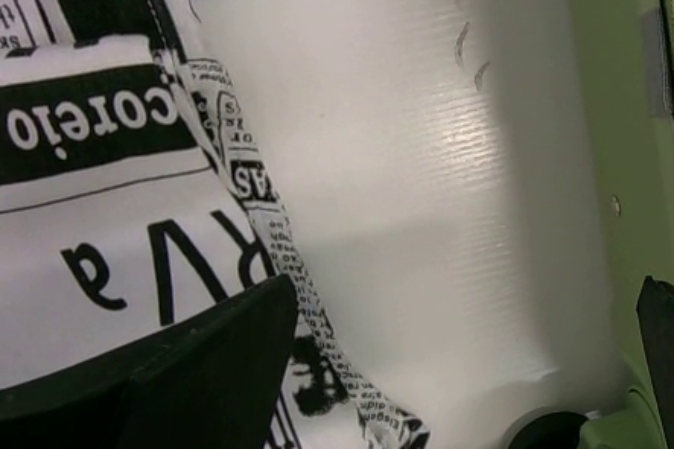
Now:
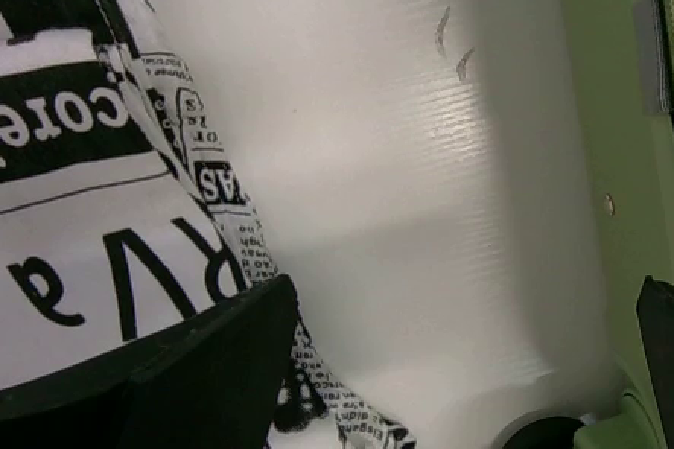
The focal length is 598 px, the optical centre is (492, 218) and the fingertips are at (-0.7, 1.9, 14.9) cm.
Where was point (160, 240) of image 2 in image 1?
[198, 232]
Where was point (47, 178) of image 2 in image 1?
[102, 170]
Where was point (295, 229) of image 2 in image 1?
[321, 225]
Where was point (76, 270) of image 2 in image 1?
[122, 256]
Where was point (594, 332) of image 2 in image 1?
[599, 331]
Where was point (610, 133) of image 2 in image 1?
[617, 137]
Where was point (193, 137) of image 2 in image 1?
[231, 138]
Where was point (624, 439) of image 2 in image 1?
[629, 432]
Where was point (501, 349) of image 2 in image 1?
[510, 346]
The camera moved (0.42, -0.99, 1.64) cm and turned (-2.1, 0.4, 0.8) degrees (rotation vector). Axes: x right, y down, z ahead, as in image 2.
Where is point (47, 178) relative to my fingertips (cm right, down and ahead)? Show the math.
Match in image 1: (102, 170)
Lens distortion: small
Corrected for the turn = (102, 170) rotated by (2.1, -0.4, -0.8) degrees = (94, 153)
Shift in x = 94 - 47 = 47 px
Pixels from centre = 94 - 492 = -398 px
Depth = (focal length × move right - pixels from centre × move ahead) / shift = (598 × 0.42 - (-398) × 1.64) / 47 = (251.16 - (-652.72)) / 47 = 903.88 / 47 = 19.2 cm
Right of the camera ≈ -14.5 cm
Down from the camera ≈ -1.3 cm
Offset = (right, down, depth) - fingertips = (-14.5, -1.3, 19.2) - (-0.7, 1.9, 14.9) = (-13.8, -3.2, 4.3) cm
Between the fingers? no
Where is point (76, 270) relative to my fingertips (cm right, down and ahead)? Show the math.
Match in image 1: (122, 256)
Lens distortion: small
Corrected for the turn = (122, 256) rotated by (2.1, -0.4, -0.8) degrees = (117, 239)
Shift in x = 117 - 76 = 41 px
Pixels from centre = 117 - 492 = -375 px
Depth = (focal length × move right - pixels from centre × move ahead) / shift = (598 × 0.42 - (-375) × 1.64) / 41 = (251.16 - (-615)) / 41 = 866.16 / 41 = 21.1 cm
Right of the camera ≈ -14.9 cm
Down from the camera ≈ 1.9 cm
Offset = (right, down, depth) - fingertips = (-14.9, 1.9, 21.1) - (-0.7, 1.9, 14.9) = (-14.2, 0.0, 6.2) cm
Between the fingers? no
